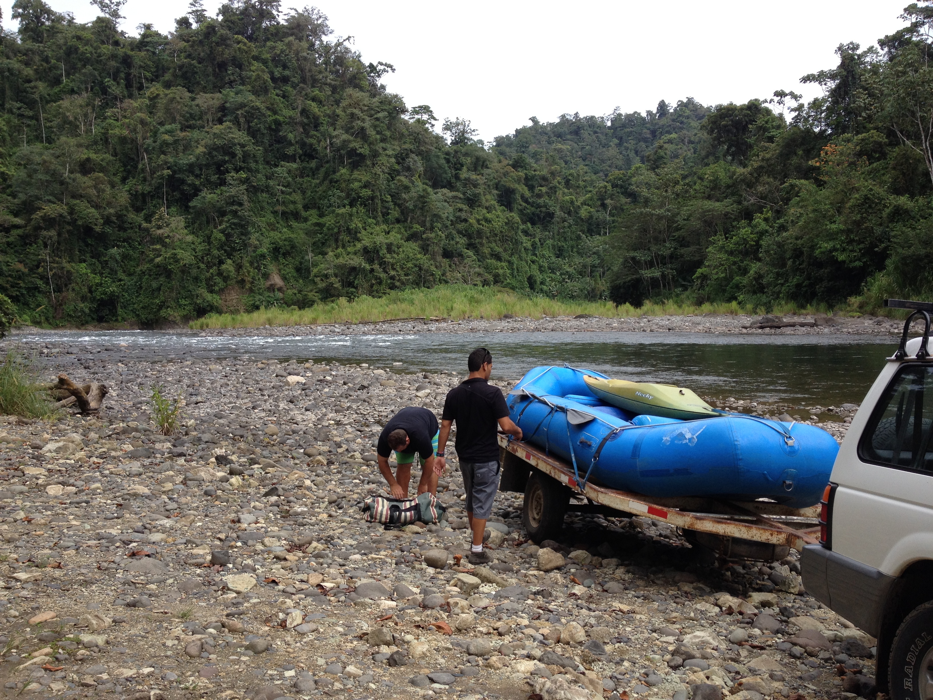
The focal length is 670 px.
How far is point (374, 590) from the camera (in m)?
4.262
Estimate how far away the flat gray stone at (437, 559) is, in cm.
488.7
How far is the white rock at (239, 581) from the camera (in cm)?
422.7
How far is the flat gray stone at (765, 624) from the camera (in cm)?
410.5
